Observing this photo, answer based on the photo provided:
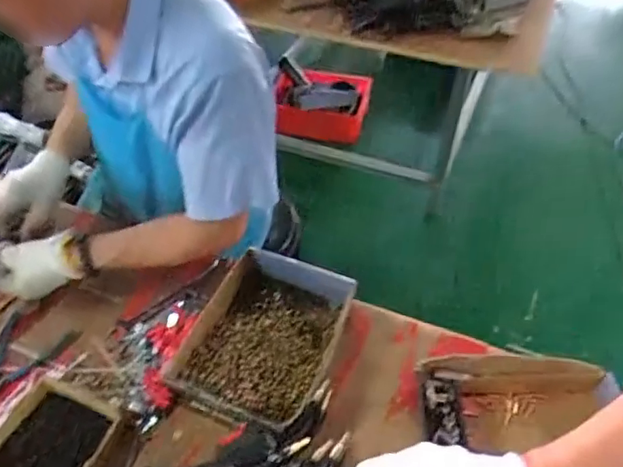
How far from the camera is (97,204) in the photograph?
1079 mm

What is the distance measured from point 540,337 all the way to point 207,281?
127.3 centimetres

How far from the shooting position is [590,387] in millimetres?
687

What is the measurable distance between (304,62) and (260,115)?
2060 mm

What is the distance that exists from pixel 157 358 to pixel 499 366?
0.470m

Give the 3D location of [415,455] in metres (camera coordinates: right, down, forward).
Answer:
(0.084, 0.179, 0.437)

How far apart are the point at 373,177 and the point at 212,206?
126.0 cm

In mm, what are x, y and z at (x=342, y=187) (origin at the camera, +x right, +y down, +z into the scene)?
(116, -172, 2026)

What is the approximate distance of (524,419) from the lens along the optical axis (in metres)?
0.685

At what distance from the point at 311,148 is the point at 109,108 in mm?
1226

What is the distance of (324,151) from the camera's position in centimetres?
199.6

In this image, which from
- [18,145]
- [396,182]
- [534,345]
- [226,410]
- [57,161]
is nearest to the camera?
[226,410]

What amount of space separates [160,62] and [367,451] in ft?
1.878

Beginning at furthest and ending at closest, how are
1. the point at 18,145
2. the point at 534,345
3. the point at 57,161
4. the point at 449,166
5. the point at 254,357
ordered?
the point at 449,166
the point at 534,345
the point at 18,145
the point at 57,161
the point at 254,357

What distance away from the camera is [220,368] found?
2.448ft

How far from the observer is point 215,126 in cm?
72.4

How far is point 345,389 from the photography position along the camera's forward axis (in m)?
0.766

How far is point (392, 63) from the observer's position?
6.826 ft

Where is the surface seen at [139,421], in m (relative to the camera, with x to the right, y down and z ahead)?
(-0.232, 0.252, 0.718)

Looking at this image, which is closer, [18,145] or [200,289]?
[200,289]

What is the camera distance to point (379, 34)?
140.7cm

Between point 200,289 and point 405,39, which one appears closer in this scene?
point 200,289

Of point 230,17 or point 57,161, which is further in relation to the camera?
point 57,161
